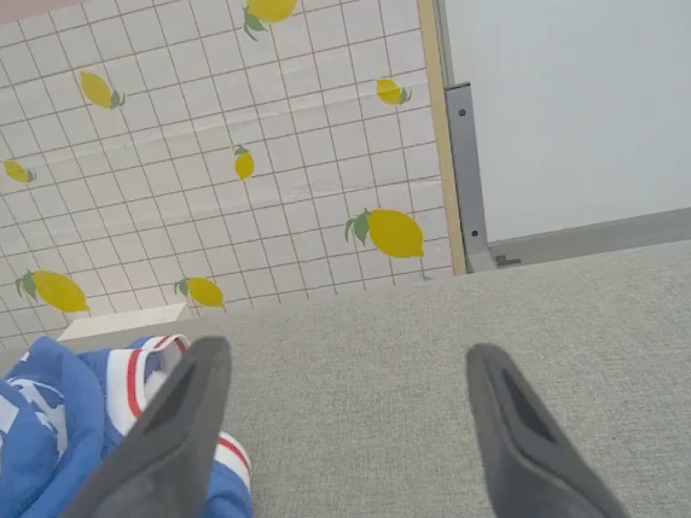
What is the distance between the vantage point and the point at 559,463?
0.259ft

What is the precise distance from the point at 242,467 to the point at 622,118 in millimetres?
986

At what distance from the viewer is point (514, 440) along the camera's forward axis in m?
0.08

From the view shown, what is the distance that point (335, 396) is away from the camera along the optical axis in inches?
12.36

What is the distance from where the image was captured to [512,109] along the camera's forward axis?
103.1 centimetres

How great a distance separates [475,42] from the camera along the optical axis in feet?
3.25

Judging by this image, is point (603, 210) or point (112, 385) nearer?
point (112, 385)

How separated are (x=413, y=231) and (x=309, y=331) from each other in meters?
0.56

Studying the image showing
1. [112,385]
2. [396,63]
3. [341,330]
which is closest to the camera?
[112,385]

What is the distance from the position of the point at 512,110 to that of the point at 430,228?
10.89 inches

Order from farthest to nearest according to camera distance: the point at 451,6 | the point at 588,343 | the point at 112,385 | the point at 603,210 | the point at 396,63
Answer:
the point at 603,210, the point at 451,6, the point at 396,63, the point at 588,343, the point at 112,385

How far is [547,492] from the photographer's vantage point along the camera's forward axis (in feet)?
0.25

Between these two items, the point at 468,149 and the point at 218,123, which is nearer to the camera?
the point at 218,123

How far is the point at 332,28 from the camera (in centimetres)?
81.8

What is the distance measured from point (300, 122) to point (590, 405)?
67.6cm

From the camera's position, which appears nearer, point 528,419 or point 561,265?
point 528,419

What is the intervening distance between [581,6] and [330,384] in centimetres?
87.0

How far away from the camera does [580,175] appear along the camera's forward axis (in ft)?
3.52

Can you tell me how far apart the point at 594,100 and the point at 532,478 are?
1.06 meters

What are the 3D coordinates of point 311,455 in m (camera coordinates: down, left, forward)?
(0.093, 0.016, 0.275)

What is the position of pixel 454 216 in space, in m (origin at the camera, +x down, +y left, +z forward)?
(-0.063, -0.167, 0.914)

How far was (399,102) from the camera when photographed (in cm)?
85.1

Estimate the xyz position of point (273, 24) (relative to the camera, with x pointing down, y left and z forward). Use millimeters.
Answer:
(-314, 95, 820)
